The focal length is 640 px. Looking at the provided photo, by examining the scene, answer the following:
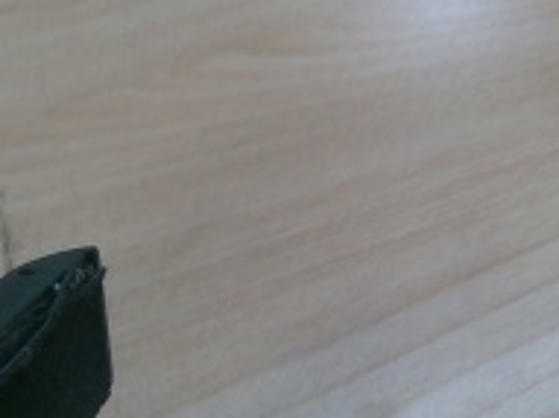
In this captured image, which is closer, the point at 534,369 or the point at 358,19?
the point at 534,369

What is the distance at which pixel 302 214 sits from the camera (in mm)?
172

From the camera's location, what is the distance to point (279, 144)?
0.19 metres

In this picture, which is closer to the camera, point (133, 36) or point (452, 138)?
point (452, 138)

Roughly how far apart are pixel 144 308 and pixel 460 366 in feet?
0.26

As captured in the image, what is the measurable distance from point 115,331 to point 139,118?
70 mm

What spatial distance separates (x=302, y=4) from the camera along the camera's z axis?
0.22 m

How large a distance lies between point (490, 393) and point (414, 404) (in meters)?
0.02

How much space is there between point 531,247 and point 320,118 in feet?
0.23

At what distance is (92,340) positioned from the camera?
0.286 feet

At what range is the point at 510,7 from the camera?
21.3cm

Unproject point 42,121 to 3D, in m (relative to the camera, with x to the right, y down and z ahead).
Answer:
(-0.072, -0.026, 0.199)

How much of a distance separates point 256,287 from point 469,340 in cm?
5.4

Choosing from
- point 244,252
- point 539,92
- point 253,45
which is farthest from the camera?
point 253,45

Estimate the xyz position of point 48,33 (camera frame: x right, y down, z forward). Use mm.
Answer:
(-77, -59, 221)

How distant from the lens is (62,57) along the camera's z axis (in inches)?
8.45

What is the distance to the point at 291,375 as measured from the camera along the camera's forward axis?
0.15 metres

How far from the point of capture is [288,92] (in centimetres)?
19.9

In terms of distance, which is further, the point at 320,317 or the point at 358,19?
the point at 358,19

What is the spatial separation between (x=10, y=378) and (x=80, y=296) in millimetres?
17

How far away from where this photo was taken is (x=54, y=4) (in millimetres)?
231

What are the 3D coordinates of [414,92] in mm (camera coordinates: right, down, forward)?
(42, -36, 195)

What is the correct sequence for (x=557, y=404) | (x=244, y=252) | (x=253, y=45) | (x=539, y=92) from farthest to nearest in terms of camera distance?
(x=253, y=45) > (x=539, y=92) > (x=244, y=252) > (x=557, y=404)
